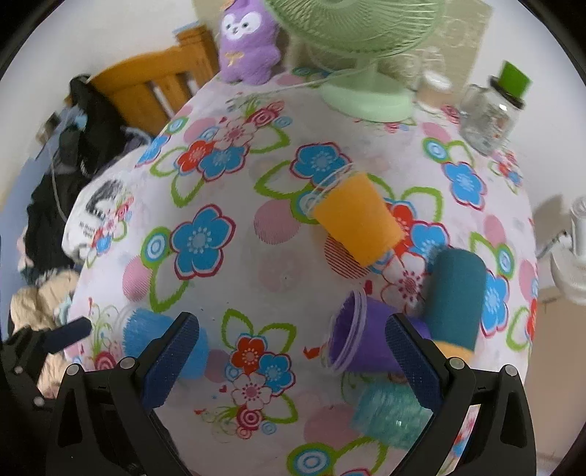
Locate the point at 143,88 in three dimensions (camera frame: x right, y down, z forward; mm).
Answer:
(-488, -533, 474)

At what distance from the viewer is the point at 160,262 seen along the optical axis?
0.25 m

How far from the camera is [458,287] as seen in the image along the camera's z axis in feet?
0.53

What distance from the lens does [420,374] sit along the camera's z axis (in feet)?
0.23

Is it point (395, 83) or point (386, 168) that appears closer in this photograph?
point (386, 168)

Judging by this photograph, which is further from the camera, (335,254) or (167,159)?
(167,159)

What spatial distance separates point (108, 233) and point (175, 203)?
0.464 ft

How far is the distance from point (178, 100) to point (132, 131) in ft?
1.10

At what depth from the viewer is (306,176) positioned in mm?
270

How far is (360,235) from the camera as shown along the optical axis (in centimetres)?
18.7

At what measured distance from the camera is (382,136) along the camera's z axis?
0.29 m

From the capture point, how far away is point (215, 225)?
259 mm

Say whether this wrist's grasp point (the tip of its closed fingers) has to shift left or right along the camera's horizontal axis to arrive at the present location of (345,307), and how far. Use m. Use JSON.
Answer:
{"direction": "right", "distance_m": 0.050}

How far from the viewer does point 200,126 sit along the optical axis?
33.1cm

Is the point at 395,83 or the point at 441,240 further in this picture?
the point at 395,83

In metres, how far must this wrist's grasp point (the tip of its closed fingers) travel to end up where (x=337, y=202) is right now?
0.10

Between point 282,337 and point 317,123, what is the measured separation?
29.8 centimetres

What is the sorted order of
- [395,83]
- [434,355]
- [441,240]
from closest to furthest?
[434,355]
[441,240]
[395,83]

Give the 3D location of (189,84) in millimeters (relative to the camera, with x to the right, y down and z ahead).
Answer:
(-306, -499, 488)

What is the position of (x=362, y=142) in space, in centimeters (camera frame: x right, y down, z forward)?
(10.2, -15.5, 28.4)

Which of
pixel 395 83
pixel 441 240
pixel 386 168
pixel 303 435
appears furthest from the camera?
pixel 395 83

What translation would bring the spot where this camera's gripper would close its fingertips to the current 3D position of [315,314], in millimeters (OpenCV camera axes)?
(23, 27, 86)

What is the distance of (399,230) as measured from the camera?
7.34 inches

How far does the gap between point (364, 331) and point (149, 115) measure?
932 mm

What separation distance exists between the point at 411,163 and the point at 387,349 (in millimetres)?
249

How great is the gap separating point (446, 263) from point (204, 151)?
352 mm

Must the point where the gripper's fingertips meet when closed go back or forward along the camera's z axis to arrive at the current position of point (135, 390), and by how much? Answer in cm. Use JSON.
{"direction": "back", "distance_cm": 7.7}
